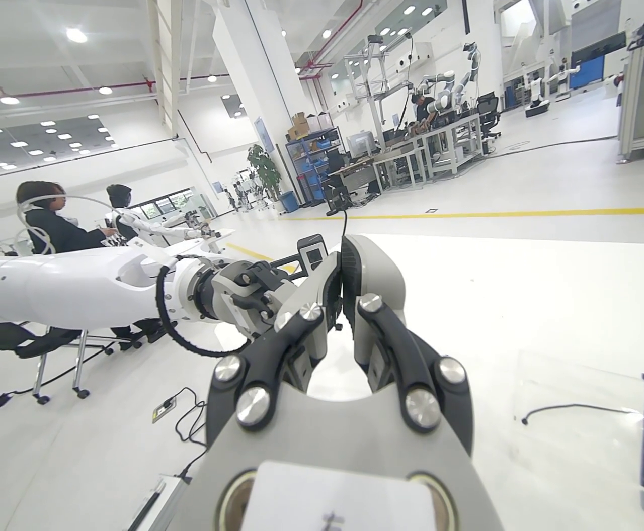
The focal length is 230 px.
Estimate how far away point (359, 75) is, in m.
3.897
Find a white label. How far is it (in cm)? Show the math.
Location: (289, 497)
Opposite edges: (250, 496), (430, 496)
Apparent size = 430 - 250 = 180 px
Real size ≈ 3.5 cm
Distance from the camera = focal length · real size / apparent size = 230 · 3.5 / 180 = 4.5 cm
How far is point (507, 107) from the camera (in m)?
5.562
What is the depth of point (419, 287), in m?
0.478
